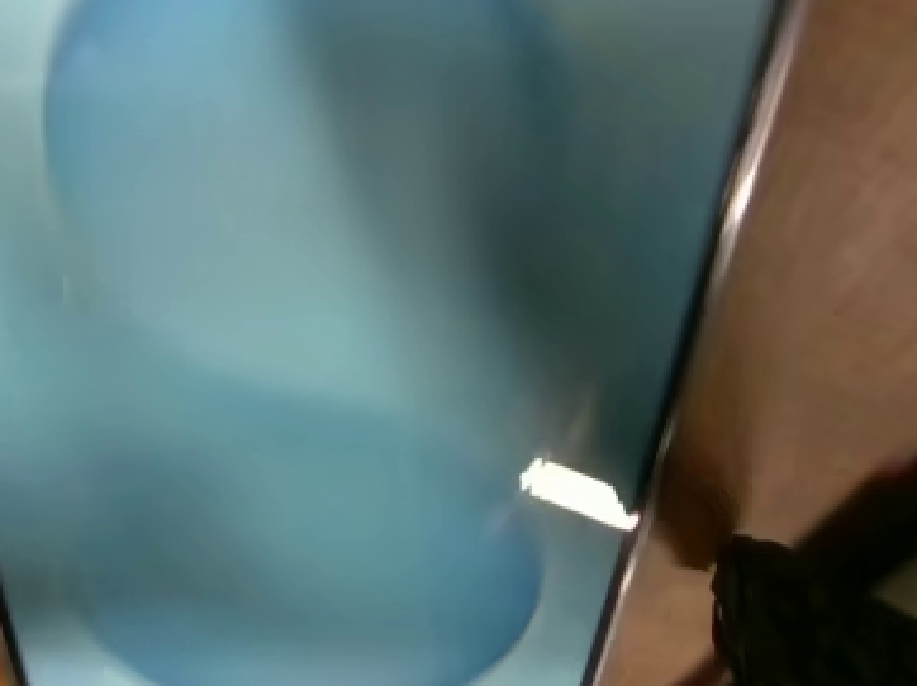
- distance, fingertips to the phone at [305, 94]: 0.06 metres.
